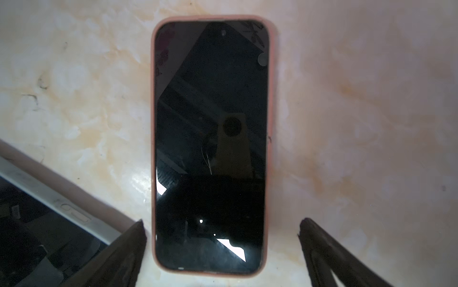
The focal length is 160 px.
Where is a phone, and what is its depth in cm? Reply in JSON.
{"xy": [212, 69], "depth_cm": 10.2}
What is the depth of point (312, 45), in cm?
10.3
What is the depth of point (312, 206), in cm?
10.7
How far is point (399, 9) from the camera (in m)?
0.100
